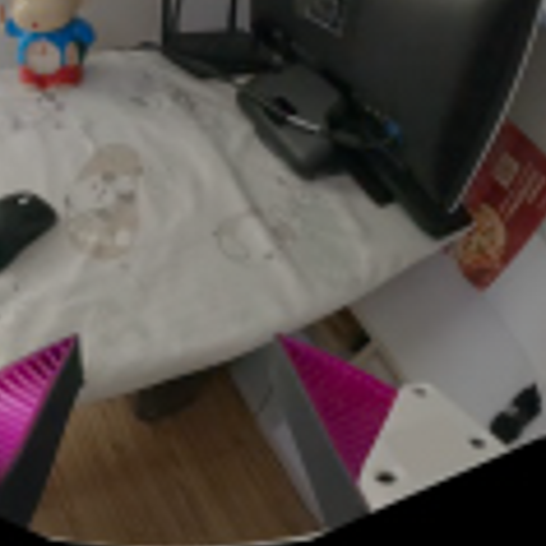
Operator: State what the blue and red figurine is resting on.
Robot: The figurine is standing on the table covered with a pale cloth.
Operator: What's the length of the vector from the white table near (173,252) to the spot at (210,312)?
Robot: 8.3 centimeters
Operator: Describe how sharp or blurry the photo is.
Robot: The photo is blurry and low in resolution, with little fine detail.
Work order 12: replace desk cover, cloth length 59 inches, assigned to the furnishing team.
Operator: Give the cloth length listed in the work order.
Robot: 59 inches
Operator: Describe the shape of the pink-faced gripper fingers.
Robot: They look like wedges with pointed tips and ridged inner faces.
